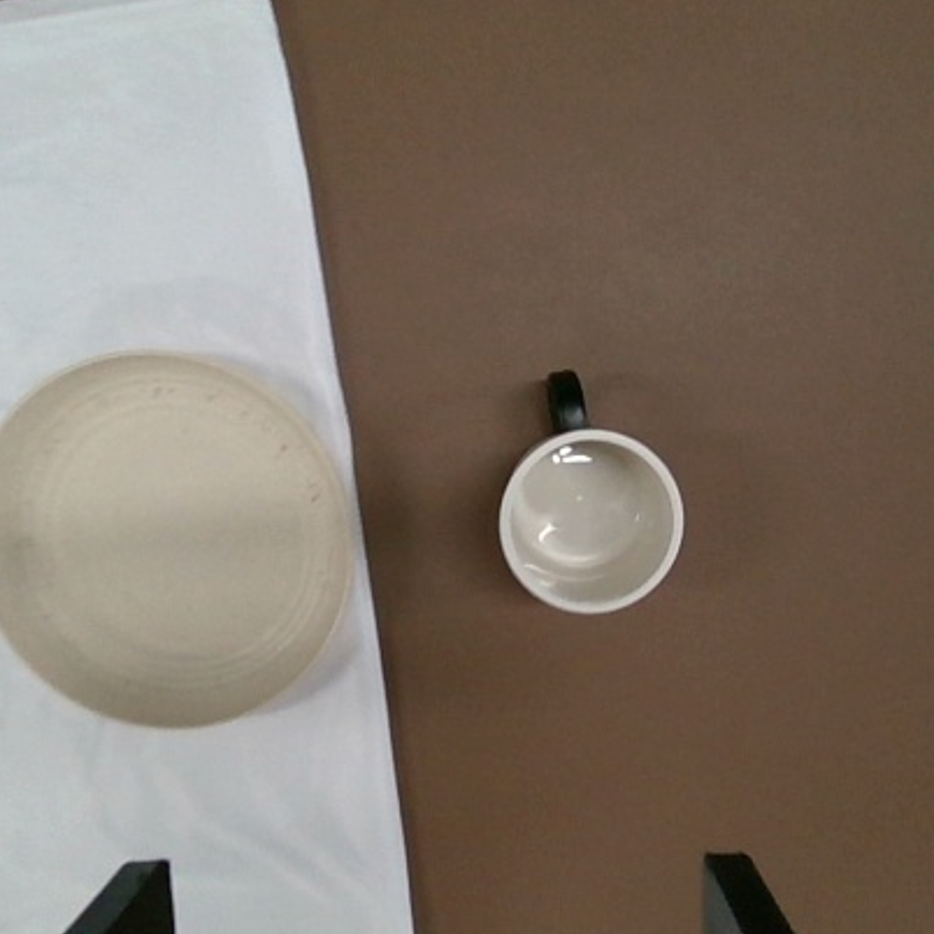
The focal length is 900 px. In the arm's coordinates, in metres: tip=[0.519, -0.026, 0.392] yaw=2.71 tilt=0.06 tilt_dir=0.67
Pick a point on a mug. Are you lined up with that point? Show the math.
Mug: at (593, 507)
Spot straight below the gripper: (491, 532)
Offset right in the image ≈ 0.062 m
Offset up in the image ≈ 0.015 m
Image right, in the arm's axes = (cos(yaw), sin(yaw)) = (cos(2.71), sin(2.71)) = (-0.908, 0.418)
Image up, in the arm's axes = (-sin(yaw), cos(yaw)) = (-0.418, -0.908)
Move = offset right · image right + offset up · image up = 0.062 · (-0.908, 0.418) + 0.015 · (-0.418, -0.908) = (-0.063, 0.012) m
Goal = tip + move = (0.519, -0.026) + (-0.063, 0.012) = (0.456, -0.014) m
Length of the move = √((-0.063)² + 0.012²) = 0.064 m
Lined up (within 0.02 m)? 0.064 ≥ 0.02, so no
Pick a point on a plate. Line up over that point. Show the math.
Plate: at (163, 540)
Spot straight below the gripper: (491, 532)
Offset right in the image ≈ -0.200 m
Offset up in the image ≈ 0.001 m
Image right, in the arm's axes = (cos(yaw), sin(yaw)) = (cos(2.71), sin(2.71)) = (-0.908, 0.418)
Image up, in the arm's axes = (-sin(yaw), cos(yaw)) = (-0.418, -0.908)
Move = offset right · image right + offset up · image up = -0.200 · (-0.908, 0.418) + 0.001 · (-0.418, -0.908) = (0.181, -0.085) m
Goal = tip + move = (0.519, -0.026) + (0.181, -0.085) = (0.700, -0.111) m
Length of the move = √(0.181² + (-0.085)²) = 0.200 m
Lined up already (within 0.02 m)? 0.200 ≥ 0.02, so no
